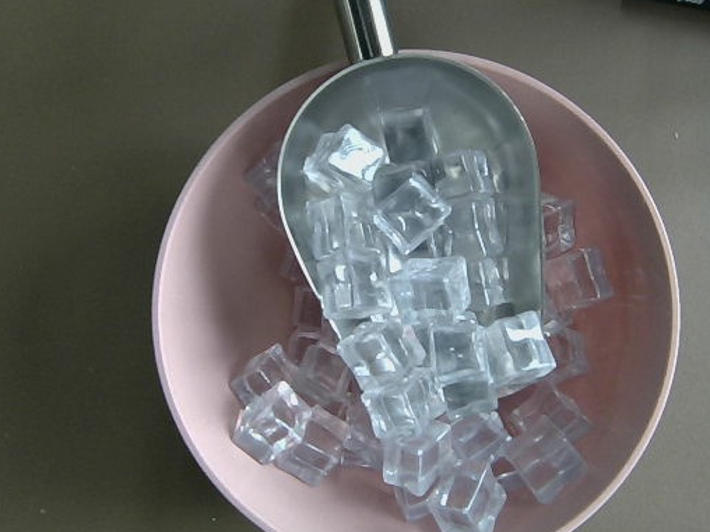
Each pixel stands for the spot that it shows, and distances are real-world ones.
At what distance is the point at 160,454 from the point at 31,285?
0.368 ft

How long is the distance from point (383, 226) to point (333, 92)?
0.05 metres

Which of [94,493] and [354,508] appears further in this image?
[94,493]

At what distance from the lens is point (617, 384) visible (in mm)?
264

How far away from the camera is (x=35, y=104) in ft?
1.18

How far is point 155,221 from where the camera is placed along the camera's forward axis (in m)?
0.35

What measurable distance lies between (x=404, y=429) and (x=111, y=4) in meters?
0.28

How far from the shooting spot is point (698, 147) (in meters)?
0.34

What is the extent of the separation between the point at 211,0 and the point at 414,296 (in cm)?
22.0

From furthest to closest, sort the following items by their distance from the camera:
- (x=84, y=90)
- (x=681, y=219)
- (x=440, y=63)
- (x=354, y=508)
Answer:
(x=84, y=90), (x=681, y=219), (x=354, y=508), (x=440, y=63)

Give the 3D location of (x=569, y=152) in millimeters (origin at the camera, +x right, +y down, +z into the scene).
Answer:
(89, -47, 264)

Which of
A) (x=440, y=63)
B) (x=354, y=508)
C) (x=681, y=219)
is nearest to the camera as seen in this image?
(x=440, y=63)

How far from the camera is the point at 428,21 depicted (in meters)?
0.35

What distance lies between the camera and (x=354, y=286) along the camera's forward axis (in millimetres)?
247

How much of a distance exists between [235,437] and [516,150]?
16.0cm

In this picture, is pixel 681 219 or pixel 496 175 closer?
pixel 496 175

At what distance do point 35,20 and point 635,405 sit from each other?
0.36 meters

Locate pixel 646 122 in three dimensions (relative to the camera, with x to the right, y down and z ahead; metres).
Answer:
(0.157, -0.078, 0.340)

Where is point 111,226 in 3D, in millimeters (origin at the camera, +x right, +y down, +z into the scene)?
(-129, -21, 350)

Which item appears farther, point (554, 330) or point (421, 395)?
point (554, 330)

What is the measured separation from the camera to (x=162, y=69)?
0.36m

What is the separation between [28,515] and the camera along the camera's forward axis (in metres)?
0.34

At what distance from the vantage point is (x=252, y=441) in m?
0.27
